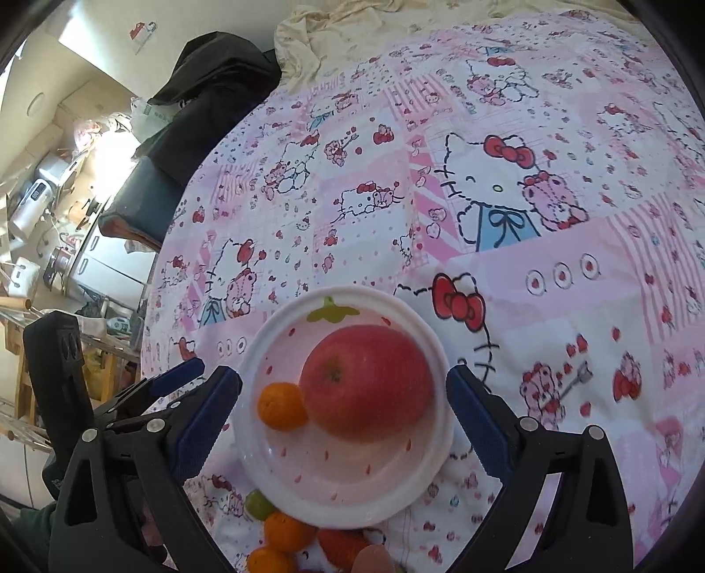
### Looking at this photo, would you say the spot at 273,353 is nearer to the camera than the spot at 252,476? (yes/no)
No.

### Looking at this photo, would you say the spot at 224,256 is nearer to the camera than the spot at 365,235? (yes/no)
No.

### Looking at this photo, would you say the spot at 408,168 is nearer to the camera than the spot at 202,234? (yes/no)
Yes.

### What depth does the camera see the spot at 252,496 at?
Approx. 0.183 m.

### Give me the direct distance from the spot at 408,168 to the spot at 202,234.
Approx. 0.328 m.

### Work out how far the spot at 252,476 is from the spot at 252,496.
Approx. 0.022 m.

